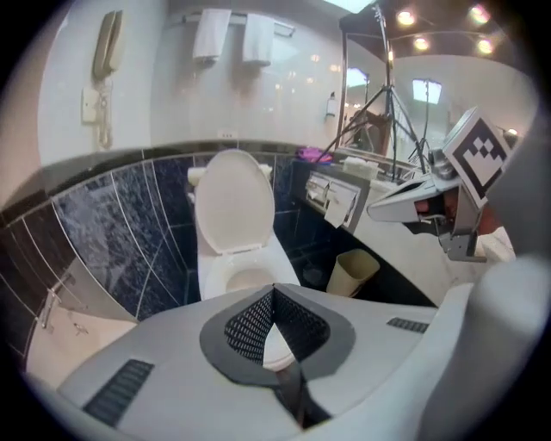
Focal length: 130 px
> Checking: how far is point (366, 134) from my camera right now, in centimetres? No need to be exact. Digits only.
74
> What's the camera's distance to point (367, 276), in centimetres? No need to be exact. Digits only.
60
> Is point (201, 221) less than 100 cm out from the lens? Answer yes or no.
Yes
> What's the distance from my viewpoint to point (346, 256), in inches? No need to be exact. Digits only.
30
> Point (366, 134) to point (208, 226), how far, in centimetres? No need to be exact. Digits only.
119
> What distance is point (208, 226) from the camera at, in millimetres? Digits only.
538
